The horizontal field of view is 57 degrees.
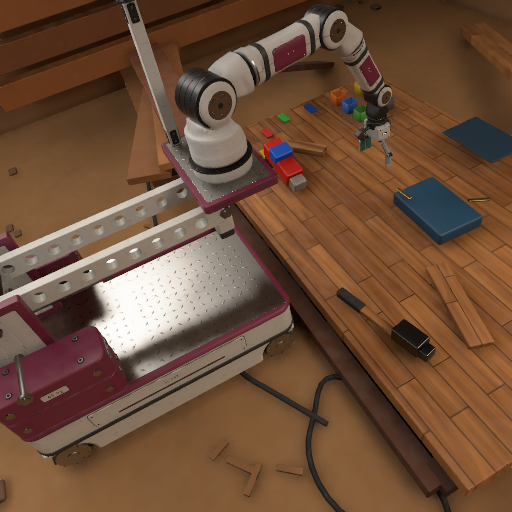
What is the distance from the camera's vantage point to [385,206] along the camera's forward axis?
172.2 cm

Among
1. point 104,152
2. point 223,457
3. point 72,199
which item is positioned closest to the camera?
point 223,457

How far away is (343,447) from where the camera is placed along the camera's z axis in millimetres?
1280

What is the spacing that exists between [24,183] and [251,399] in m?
1.735

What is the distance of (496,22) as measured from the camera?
9.064 ft

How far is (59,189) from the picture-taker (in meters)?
2.328

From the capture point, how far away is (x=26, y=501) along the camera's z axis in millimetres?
1319

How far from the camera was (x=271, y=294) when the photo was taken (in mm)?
1369

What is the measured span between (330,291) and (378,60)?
69.37 inches

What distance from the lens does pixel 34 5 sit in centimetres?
226.7

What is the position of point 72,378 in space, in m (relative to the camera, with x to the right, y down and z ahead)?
(-0.433, 0.289, 1.114)

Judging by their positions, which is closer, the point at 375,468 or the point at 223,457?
the point at 375,468

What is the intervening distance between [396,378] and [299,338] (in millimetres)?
358

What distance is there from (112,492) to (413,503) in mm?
795

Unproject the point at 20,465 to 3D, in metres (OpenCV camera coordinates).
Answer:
(-0.695, 0.618, 1.394)

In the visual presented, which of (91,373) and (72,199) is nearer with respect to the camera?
(91,373)

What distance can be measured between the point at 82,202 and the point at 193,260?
3.213 feet

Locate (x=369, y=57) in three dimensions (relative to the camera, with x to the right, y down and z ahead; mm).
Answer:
(327, -572, 1361)

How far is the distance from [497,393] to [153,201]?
1.033 m

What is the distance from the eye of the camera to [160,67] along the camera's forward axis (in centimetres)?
239.9

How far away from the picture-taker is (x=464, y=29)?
260.5 cm

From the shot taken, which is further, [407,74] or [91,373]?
[407,74]

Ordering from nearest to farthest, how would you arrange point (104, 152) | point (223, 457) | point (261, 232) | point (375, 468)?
point (375, 468), point (223, 457), point (261, 232), point (104, 152)
